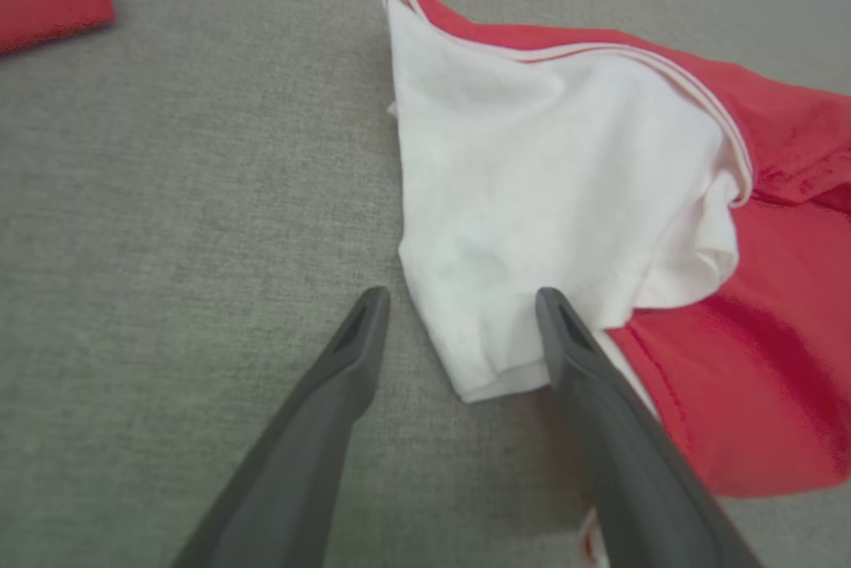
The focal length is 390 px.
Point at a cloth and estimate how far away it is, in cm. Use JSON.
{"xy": [575, 160], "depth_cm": 12.4}
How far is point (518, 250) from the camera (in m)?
0.118
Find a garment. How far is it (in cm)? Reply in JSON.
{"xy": [820, 360], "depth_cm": 10.5}
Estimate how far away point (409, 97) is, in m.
0.130
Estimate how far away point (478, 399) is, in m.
0.106
